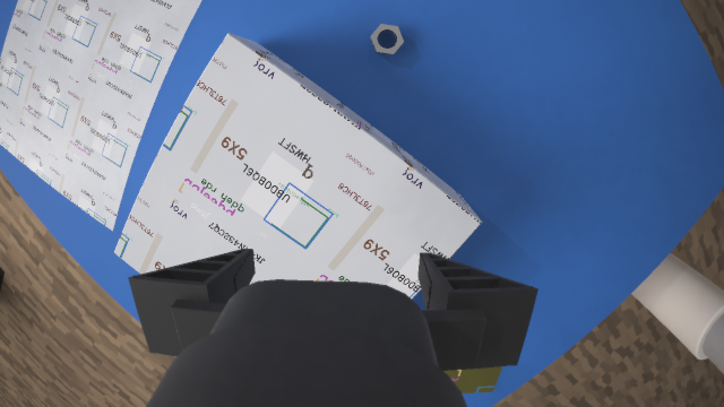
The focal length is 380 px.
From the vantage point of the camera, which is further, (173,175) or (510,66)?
(510,66)

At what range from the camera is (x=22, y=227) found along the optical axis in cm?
114.8

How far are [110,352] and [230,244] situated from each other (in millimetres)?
1647

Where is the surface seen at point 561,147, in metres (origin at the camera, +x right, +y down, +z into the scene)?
(0.153, -0.043, 0.258)

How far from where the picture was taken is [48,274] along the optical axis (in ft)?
3.98

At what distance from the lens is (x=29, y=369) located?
4.698 feet

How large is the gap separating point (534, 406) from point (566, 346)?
1426mm

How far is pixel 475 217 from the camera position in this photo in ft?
0.70

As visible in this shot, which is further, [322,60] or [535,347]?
[535,347]

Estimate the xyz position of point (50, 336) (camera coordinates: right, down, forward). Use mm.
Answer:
(-1543, 658, 1328)

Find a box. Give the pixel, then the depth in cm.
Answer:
[287,184], 20.9 cm

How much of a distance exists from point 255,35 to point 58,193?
240mm

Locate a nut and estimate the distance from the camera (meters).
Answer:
[391, 31], 0.227 meters

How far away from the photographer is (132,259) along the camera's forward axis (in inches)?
8.90

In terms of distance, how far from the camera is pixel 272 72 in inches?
7.47

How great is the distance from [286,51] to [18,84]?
0.28 m

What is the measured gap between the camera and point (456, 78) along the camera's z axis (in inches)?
9.63

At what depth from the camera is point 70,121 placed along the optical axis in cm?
25.2

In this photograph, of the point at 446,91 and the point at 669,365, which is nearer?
the point at 446,91
